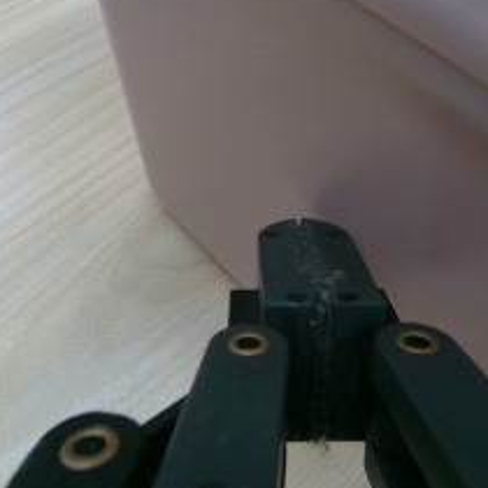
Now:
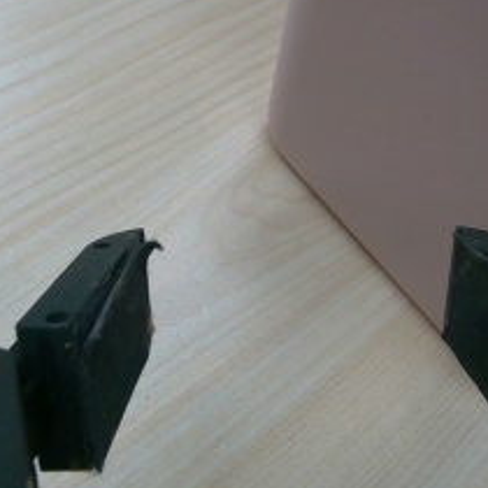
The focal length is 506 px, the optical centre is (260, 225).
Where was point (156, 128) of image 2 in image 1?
[38, 210]
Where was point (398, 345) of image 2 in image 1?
hidden
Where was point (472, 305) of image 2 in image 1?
on the gripper
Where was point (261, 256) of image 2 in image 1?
[149, 332]
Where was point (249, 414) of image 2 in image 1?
out of view
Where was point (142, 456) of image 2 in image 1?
out of view
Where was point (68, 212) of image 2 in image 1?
out of view
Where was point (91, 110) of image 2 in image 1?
out of view
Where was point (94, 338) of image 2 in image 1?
on the gripper
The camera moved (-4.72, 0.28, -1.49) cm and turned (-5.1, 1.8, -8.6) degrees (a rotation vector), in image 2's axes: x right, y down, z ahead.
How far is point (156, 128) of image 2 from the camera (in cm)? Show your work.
Same point in image 1: (38, 210)
Lens distortion: small
Without the rotation = (38, 210) rotated by (5.1, -1.8, 8.6) degrees = (25, 129)
Shift in x = 25 - 156 = -131 px
Pixels from centre = 25 - 260 = -235 px
Depth = (focal length · move right - pixels from centre · move ahead) / shift = (506 · (-4.72) - (-235) · (-1.49)) / (-131) = (-2388.32 - 350.15) / (-131) = -2738.47 / (-131) = 20.9 cm
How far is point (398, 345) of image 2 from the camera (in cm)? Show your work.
Same point in image 1: hidden, so can't triangulate
Depth by eye ≈ 17.8 cm
